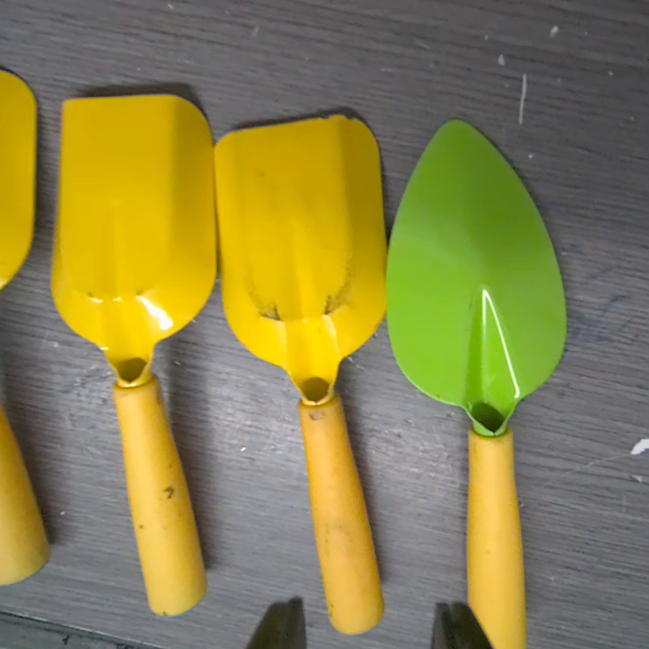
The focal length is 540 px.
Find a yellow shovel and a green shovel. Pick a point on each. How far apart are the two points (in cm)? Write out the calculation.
Yellow shovel: at (298, 174), depth: about 20.1 cm
Green shovel: at (473, 273), depth: about 20.5 cm
Offset across the image: about 7.5 cm
Depth offset = 20.5 - 20.1 = 0.4 cm
Total distance = sqrt(offset across the image^2 + depth offset^2) = sqrt(7.5^2 + 0.4^2) = 7.5 cm
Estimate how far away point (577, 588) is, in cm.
24.5
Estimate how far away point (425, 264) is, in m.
0.206
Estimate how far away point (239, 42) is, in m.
0.207
